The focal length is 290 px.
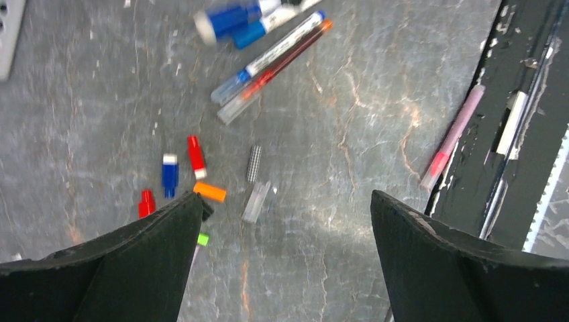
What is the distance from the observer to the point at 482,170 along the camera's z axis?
31.1 centimetres

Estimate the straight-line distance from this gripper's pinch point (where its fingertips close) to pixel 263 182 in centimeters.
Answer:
14.5

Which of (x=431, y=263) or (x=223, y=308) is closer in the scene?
(x=431, y=263)

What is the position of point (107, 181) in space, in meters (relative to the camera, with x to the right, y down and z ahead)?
(-0.177, 0.019, 0.280)

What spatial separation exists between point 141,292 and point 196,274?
0.738ft

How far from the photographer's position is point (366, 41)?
0.291 meters

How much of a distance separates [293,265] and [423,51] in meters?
0.259

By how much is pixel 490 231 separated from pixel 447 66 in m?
0.183

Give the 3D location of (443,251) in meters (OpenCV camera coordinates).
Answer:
(0.042, 0.024, 0.079)

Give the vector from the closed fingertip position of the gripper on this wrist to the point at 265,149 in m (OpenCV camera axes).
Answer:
(-0.022, -0.031, 0.141)

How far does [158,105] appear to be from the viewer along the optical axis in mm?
279

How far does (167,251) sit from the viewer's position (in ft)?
0.348

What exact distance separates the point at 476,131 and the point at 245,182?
0.822 feet

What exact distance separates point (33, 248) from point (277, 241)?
23.7cm

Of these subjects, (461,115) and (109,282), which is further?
(461,115)

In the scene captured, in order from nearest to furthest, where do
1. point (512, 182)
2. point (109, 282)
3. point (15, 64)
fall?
1. point (109, 282)
2. point (15, 64)
3. point (512, 182)

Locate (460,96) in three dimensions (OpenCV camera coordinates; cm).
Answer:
(18.1, -6.9, 30.4)

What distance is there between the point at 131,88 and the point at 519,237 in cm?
43.5

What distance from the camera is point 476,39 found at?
30.0 centimetres

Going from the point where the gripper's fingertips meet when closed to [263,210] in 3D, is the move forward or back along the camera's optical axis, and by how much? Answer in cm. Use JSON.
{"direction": "forward", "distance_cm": 14.6}

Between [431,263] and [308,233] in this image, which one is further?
[308,233]

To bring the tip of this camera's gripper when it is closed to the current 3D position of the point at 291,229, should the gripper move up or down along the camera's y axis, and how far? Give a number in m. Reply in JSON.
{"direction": "down", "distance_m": 0.051}

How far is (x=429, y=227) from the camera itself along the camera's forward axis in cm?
9.6

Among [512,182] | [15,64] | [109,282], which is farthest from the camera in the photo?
[512,182]

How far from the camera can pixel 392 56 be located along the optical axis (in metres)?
0.294

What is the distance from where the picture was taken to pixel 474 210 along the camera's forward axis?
31.3 centimetres

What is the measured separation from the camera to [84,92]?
272mm
